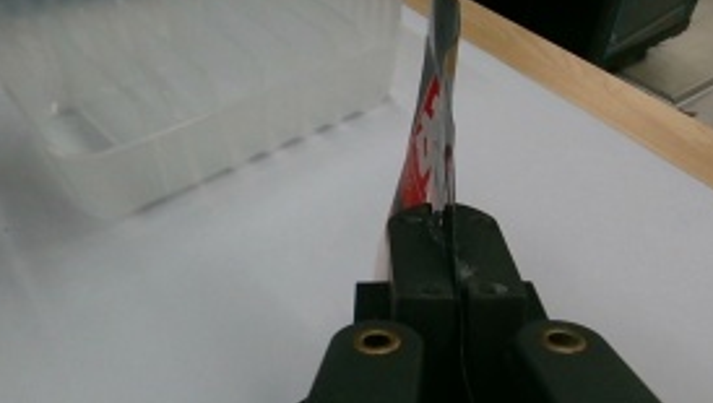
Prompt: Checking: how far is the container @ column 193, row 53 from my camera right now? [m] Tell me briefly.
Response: The distance from the camera to the container @ column 193, row 53 is 0.429 meters.

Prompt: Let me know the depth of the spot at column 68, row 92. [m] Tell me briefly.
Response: From the lens, the spot at column 68, row 92 is about 0.390 meters away.

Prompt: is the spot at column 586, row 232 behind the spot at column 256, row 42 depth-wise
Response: No

